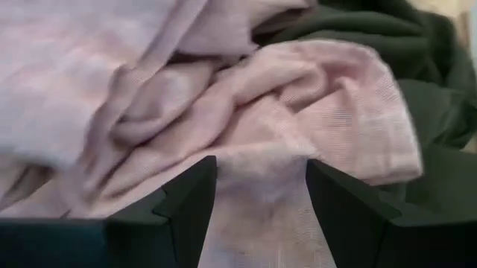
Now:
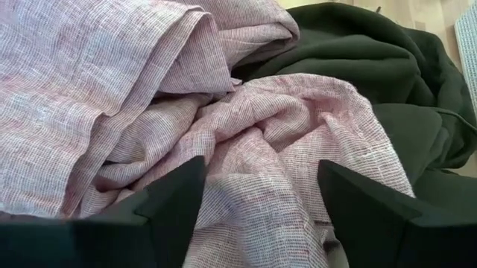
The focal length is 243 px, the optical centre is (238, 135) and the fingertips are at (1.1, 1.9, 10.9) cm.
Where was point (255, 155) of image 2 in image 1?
[271, 119]
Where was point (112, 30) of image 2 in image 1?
out of view
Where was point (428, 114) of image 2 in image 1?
[438, 91]
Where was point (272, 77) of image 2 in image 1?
[290, 44]
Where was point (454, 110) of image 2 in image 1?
[462, 91]
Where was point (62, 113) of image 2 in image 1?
[81, 63]
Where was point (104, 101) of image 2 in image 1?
[123, 53]
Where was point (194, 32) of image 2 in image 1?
out of view
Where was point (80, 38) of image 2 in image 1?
out of view
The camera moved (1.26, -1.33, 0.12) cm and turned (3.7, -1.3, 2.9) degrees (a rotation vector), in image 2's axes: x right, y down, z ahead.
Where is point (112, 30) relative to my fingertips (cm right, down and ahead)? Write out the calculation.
Match in image 1: out of view, so can't triangulate
Depth ~ 12.9 cm
Right of the camera = (x - centre x) * depth / focal length = (112 - 238) * 12.9 / 243 = -6.7 cm
Down from the camera = (y - centre y) * depth / focal length = (30 - 135) * 12.9 / 243 = -5.6 cm
Offset = (right, down, depth) - fingertips = (-6.7, -5.6, 12.9) - (1.1, 1.9, 10.9) = (-7.8, -7.5, 2.0) cm
Between the fingers? no
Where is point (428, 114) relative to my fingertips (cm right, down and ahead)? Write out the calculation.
Match in image 1: (438, 91)
Lens distortion: small
With the camera's turn undone = (438, 91) rotated by (-3.7, 1.3, -2.9) degrees = (443, 96)
Disparity in y = 96 - 114 = -18 px
Pixels from centre = 96 - 135 = -39 px
Depth = (focal length * move down - pixels from centre * move ahead) / disparity = (243 * (-1.33) - (-39) * 0.12) / (-18) = (-323.19 - (-4.68)) / (-18) = -318.51 / (-18) = 17.7 cm
Right of the camera ~ 14.0 cm
Down from the camera ~ -1.5 cm
Offset = (right, down, depth) - fingertips = (14.0, -1.5, 17.7) - (1.1, 1.9, 10.9) = (12.9, -3.4, 6.8) cm
Between the fingers? no
